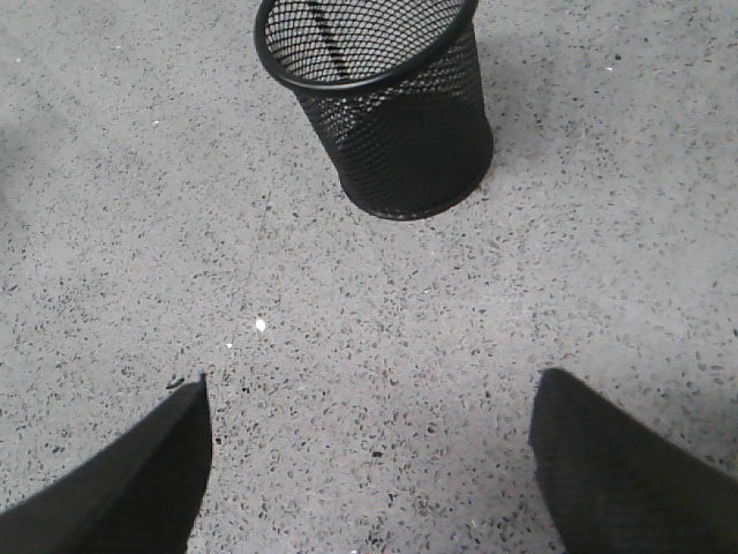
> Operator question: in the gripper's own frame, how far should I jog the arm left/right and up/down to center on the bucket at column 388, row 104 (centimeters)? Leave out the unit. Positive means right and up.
(0.7, 5.3)
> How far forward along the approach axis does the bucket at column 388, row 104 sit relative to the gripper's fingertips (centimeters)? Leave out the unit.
11.8
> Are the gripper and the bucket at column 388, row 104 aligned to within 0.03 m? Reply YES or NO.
NO.
